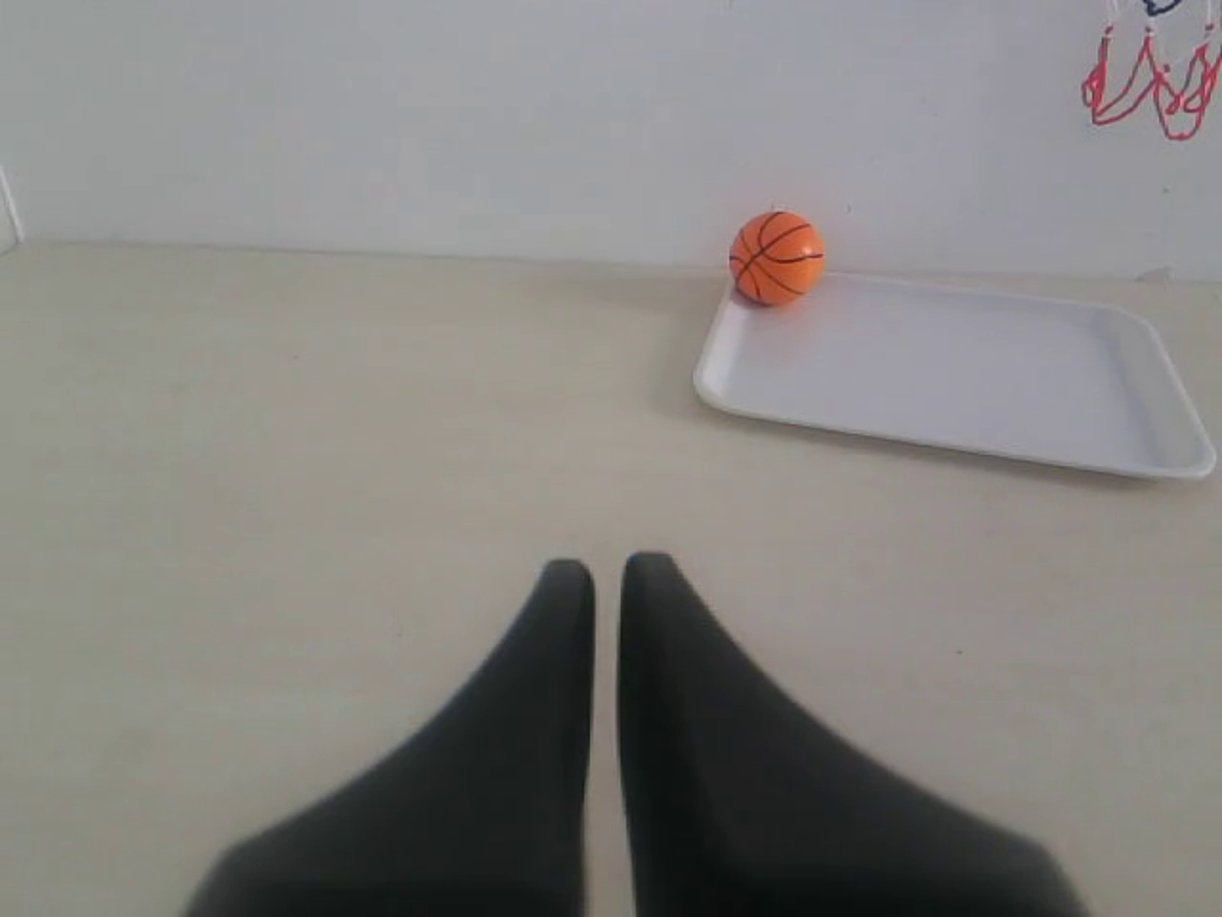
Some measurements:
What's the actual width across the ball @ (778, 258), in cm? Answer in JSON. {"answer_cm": 5.9}
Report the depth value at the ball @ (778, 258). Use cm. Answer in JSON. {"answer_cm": 59.6}
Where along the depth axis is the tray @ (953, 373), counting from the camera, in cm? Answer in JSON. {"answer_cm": 55.2}
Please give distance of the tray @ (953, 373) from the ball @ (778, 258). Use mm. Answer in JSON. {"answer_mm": 128}
